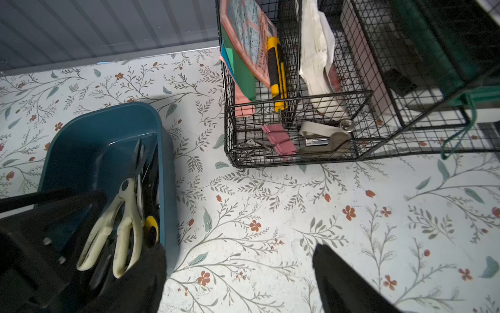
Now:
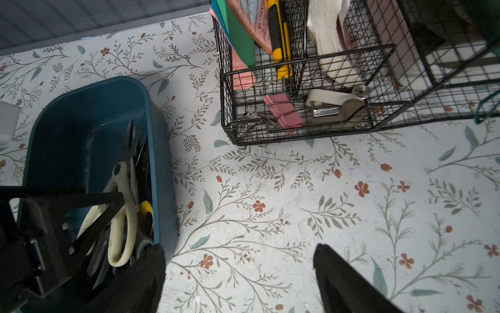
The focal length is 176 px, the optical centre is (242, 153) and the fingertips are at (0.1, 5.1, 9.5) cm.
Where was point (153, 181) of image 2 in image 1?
[161, 196]
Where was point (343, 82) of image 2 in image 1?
[331, 116]
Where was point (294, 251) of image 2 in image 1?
[287, 270]
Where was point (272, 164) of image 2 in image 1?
[268, 187]
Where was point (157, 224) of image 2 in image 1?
[163, 235]
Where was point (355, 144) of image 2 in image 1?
[342, 171]
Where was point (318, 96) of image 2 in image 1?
[310, 128]
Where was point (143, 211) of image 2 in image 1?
[148, 225]
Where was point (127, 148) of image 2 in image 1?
[135, 165]
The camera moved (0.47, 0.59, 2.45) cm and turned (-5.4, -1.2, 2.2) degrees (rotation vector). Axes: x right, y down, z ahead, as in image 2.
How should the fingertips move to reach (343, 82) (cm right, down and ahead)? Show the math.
Same point in image 1: (331, 116)
Lens distortion: small, but non-square pixels can throw off triangulation
Estimated depth ≈ 22.8 cm
Right of the camera ≈ 13.1 cm
Down from the camera ≈ -8.7 cm
Offset = (right, down, depth) - fingertips = (13.1, -8.7, 22.8) - (0.1, 5.1, 9.5) = (13.0, -13.8, 13.3) cm
Is that point where the fingertips would close? no
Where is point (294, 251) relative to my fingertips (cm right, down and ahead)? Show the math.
Same point in image 1: (287, 270)
Lens distortion: small
Corrected for the turn = (287, 270) rotated by (5.4, 1.2, -2.2) degrees = (292, 246)
Disparity in y = 246 - 251 = -5 px, too small to triangulate
Estimated depth ≈ 21.3 cm
Right of the camera ≈ 6.3 cm
Down from the camera ≈ 11.0 cm
Offset = (right, down, depth) - fingertips = (6.3, 11.0, 21.3) - (0.1, 5.1, 9.5) = (6.2, 5.9, 11.8) cm
Is that point where the fingertips would close? no
